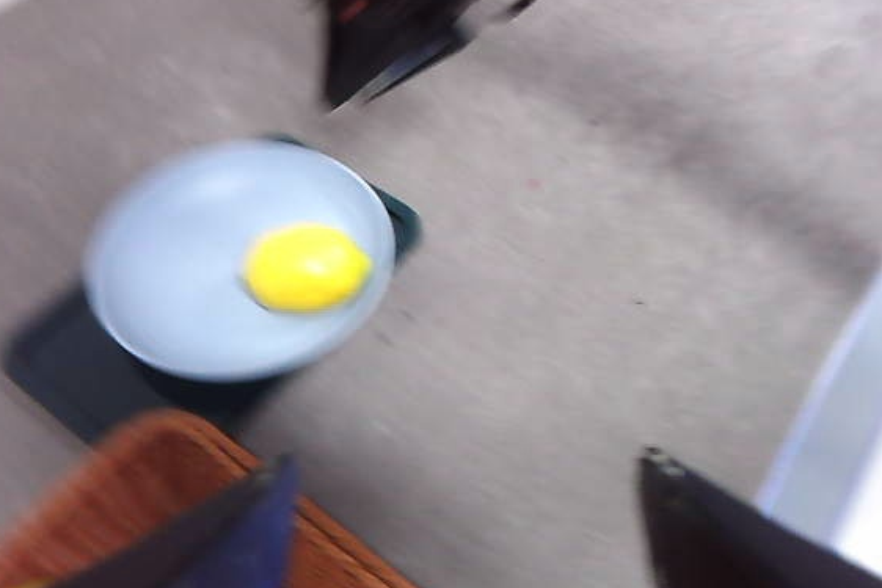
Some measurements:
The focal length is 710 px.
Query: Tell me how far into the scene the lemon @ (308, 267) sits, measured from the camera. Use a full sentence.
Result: In camera coordinates, the lemon @ (308, 267) has a depth of 17.8 in.
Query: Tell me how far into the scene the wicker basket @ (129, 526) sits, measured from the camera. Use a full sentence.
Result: In camera coordinates, the wicker basket @ (129, 526) has a depth of 15.5 in.
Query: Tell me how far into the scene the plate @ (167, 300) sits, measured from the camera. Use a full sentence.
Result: In camera coordinates, the plate @ (167, 300) has a depth of 19.6 in.
